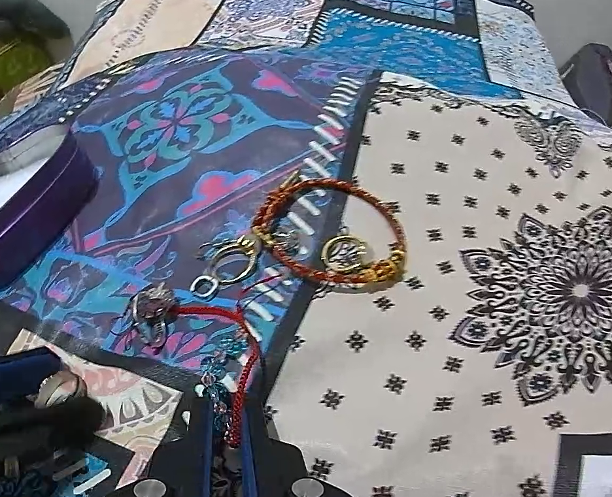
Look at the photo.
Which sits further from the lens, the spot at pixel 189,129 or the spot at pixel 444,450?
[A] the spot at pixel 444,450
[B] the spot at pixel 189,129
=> B
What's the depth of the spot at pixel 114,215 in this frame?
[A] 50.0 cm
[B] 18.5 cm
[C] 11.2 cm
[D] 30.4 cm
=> B
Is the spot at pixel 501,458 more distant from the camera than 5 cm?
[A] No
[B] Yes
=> B
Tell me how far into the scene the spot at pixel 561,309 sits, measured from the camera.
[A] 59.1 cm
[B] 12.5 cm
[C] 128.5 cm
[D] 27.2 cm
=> B
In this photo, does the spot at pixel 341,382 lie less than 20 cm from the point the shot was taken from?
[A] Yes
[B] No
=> A
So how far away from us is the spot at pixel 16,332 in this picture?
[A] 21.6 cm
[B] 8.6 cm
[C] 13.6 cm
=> C
